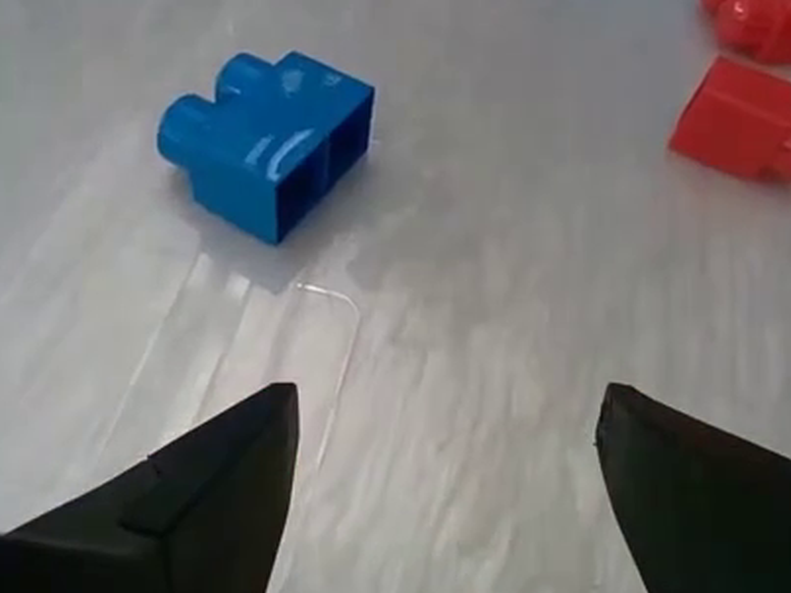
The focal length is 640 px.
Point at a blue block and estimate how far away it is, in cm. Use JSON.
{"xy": [267, 144], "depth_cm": 20.8}
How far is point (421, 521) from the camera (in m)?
0.175
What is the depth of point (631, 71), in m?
0.307
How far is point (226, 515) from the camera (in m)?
0.075
